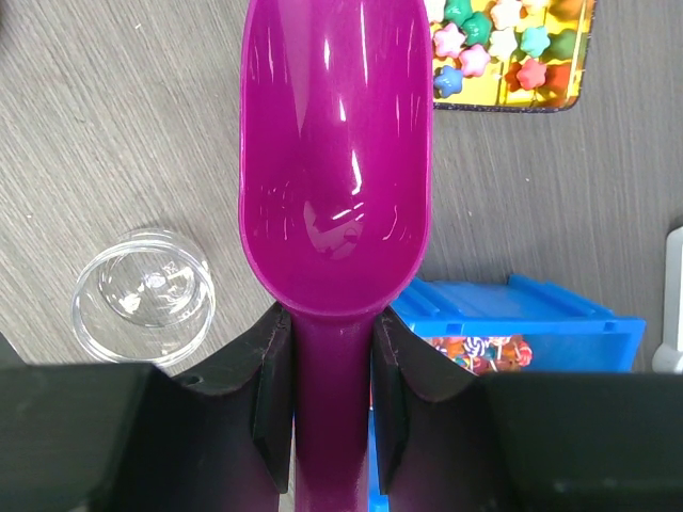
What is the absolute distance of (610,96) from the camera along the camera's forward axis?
381mm

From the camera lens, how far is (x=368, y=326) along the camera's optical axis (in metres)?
0.121

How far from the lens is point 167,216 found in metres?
0.301

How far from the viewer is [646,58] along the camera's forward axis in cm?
38.0

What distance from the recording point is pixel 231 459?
5.9 centimetres

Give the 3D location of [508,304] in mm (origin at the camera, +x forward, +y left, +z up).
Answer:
(333, -132, -39)

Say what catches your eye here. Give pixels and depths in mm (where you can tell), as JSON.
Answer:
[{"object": "magenta scoop", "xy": [336, 160], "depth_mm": 130}, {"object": "clear cup", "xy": [144, 297]}]

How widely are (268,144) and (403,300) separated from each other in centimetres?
19.8

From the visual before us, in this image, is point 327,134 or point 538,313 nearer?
point 327,134

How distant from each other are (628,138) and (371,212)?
0.391 m

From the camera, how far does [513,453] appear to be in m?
0.032

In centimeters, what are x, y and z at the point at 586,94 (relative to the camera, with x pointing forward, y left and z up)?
(37.3, -21.9, 14.5)

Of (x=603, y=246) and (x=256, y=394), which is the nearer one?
(x=256, y=394)

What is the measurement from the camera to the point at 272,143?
0.415 ft

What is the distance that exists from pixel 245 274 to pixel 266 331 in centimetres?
23.3

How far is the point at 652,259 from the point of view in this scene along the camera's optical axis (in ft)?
1.499

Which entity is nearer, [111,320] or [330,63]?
[330,63]

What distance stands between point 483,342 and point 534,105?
21.4 cm
